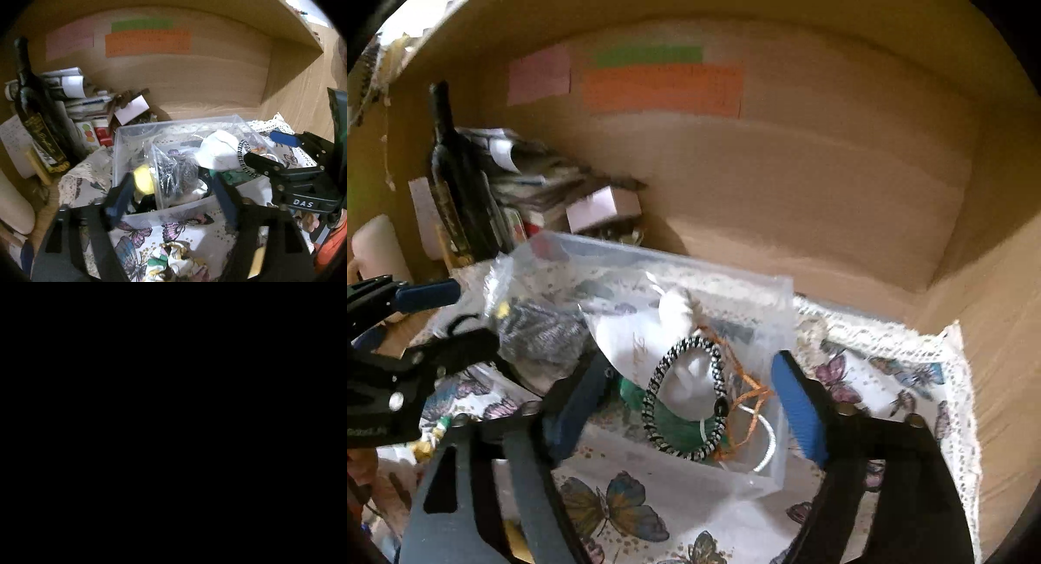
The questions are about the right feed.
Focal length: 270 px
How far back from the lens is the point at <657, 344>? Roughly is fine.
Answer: Around 18cm.
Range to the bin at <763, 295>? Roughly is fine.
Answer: Around 23cm.
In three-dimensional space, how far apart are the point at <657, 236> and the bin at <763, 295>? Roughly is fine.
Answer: Around 20cm.
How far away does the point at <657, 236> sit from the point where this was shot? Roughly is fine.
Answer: Around 37cm.
